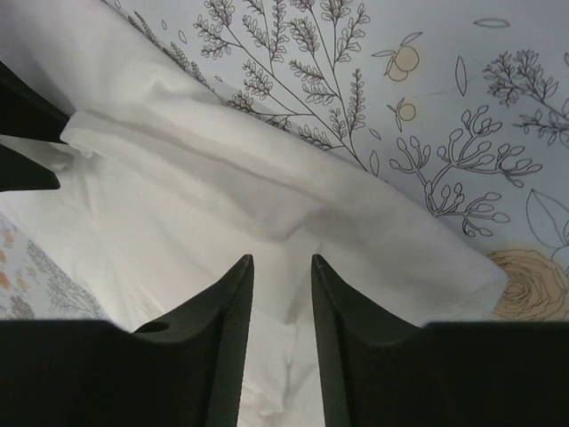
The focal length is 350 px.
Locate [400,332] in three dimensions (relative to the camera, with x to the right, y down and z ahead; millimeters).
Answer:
(23, 23, 70)

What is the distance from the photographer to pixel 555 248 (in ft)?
0.449

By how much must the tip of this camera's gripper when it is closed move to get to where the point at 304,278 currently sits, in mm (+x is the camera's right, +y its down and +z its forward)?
(12, 13, 34)

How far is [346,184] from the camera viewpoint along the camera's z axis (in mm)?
158

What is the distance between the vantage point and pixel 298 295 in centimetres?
18.9

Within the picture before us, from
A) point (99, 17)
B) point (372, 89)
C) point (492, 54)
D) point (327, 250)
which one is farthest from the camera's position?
point (99, 17)

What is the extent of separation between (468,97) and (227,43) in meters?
0.112

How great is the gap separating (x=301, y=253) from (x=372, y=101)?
0.079 meters

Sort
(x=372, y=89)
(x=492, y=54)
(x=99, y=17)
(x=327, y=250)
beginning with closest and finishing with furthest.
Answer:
(x=492, y=54) < (x=372, y=89) < (x=327, y=250) < (x=99, y=17)

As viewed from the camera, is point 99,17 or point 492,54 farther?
point 99,17

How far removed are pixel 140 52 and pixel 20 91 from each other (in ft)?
0.275

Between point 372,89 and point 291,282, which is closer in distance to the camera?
point 372,89

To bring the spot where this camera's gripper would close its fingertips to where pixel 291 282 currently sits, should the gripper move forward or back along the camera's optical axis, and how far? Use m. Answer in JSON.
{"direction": "forward", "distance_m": 0.037}

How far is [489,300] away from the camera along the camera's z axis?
14.3 centimetres

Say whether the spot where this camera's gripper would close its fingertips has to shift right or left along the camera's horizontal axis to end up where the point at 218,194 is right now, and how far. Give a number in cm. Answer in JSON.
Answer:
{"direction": "left", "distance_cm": 3.4}

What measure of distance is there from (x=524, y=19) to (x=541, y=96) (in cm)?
2.7

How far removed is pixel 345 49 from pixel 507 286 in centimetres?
12.4

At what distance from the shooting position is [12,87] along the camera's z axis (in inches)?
8.04

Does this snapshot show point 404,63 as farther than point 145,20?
No

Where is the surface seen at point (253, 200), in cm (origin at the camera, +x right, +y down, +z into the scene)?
(-1.6, -0.9, 18.0)

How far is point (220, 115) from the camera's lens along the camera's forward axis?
0.174 meters

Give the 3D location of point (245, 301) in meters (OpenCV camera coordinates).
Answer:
(-0.013, 0.029, 0.120)

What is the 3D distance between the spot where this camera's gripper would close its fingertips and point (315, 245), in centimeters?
3.1

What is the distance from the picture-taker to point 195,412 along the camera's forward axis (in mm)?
65

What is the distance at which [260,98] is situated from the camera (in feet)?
0.564

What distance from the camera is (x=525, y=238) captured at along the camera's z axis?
0.141m

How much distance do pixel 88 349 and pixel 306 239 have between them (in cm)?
14.6
